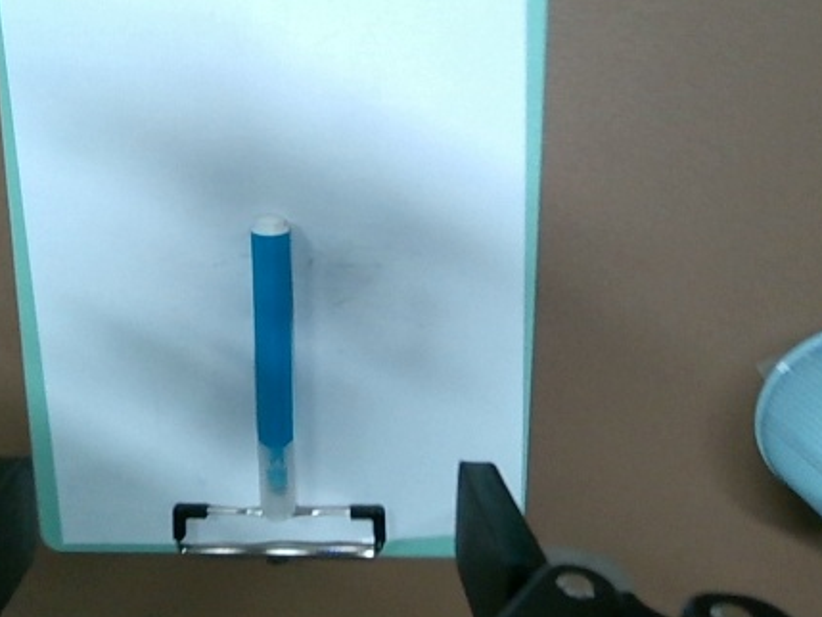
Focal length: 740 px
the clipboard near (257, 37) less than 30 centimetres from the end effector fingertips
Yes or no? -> yes
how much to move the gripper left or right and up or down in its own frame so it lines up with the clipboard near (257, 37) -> 0.5 centimetres left, then 11.4 centimetres up
